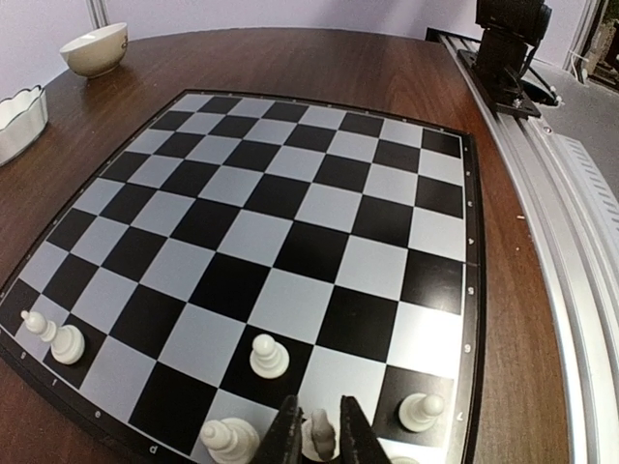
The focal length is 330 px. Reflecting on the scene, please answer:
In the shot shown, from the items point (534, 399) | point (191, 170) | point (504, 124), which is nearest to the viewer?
point (534, 399)

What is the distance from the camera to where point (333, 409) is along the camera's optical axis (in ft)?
0.38

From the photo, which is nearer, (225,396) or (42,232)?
(225,396)

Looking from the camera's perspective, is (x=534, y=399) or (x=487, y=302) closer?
(x=534, y=399)

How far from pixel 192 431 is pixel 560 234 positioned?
0.26m

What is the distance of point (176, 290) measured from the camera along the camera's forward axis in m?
0.15

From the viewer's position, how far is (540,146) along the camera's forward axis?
0.874 feet

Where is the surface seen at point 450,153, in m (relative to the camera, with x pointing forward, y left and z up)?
(0.222, -0.098, 0.066)

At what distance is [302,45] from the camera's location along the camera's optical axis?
0.41 metres

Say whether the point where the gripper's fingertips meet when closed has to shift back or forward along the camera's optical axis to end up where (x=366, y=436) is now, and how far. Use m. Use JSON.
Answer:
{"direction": "back", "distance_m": 0.025}

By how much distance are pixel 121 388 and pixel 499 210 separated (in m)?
0.25

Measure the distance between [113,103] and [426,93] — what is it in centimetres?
36.5

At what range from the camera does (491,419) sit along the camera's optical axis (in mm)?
124

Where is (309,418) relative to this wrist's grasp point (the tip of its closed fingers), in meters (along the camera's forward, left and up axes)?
(0.021, 0.005, -0.016)

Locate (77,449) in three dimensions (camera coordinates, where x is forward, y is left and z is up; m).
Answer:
(0.107, 0.118, -0.101)

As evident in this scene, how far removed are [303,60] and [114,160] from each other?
0.27 metres

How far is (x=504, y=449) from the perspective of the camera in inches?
4.48

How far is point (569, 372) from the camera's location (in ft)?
0.44

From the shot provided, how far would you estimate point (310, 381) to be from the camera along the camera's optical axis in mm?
123

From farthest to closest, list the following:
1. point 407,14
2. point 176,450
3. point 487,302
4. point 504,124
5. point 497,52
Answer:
point 407,14 → point 497,52 → point 504,124 → point 487,302 → point 176,450

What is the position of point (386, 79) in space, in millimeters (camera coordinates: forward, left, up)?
(338, -78, 186)

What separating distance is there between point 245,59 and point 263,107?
0.602 feet

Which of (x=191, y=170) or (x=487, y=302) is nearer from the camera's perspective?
(x=487, y=302)

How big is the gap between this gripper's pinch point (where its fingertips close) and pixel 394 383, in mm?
43

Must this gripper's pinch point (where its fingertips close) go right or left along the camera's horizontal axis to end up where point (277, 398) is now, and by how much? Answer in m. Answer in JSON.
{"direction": "left", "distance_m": 0.017}

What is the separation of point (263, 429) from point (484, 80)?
42.2cm

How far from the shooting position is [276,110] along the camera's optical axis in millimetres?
252
